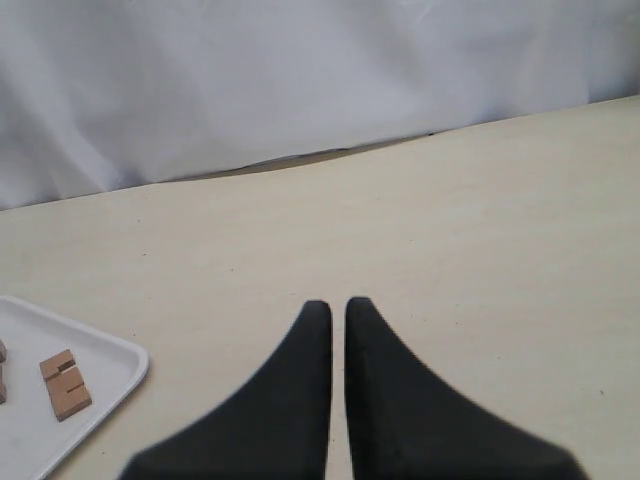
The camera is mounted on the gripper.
Quick one: depth of the surface at [152, 341] (inches)? Round it.
=> 17 inches
Now find how far the surface at [293, 209] is from the surface at [81, 17]. [inches] Round it.
=> 13 inches
what is distance of the surface at [293, 209] to the camera
[inches] Round it.
=> 23 inches
What is the depth value of the surface at [408, 187] (inches)? Round it.
=> 23 inches
In this picture, how far from the camera is the surface at [268, 81] (inches)? Round it.
=> 25 inches
Depth estimate for the surface at [81, 17], please. [inches] Round it.
=> 23 inches
Distance of the surface at [307, 214] relative to the surface at [408, 187] (inches)? Round it.
=> 5 inches
What depth would a depth sensor at the camera report for the surface at [307, 214] (inches)? Round it.
=> 22 inches
